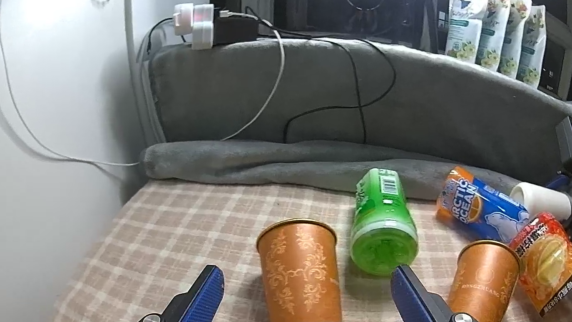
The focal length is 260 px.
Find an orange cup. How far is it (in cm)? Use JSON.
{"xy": [297, 250], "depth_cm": 19.0}
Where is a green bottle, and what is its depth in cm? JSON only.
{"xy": [383, 243], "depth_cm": 22.0}
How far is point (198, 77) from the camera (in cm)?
33.0
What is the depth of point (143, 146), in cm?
41.2
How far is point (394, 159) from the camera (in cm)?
35.0
